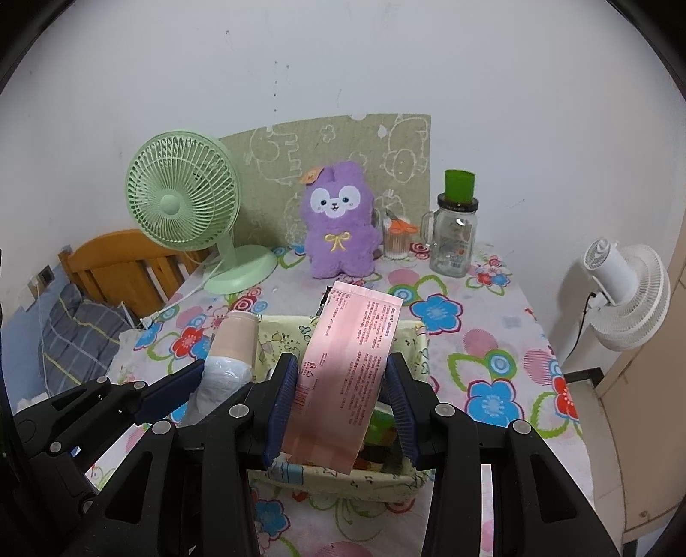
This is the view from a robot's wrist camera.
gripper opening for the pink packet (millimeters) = 37
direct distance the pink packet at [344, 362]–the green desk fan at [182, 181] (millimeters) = 359
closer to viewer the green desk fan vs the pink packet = pink packet
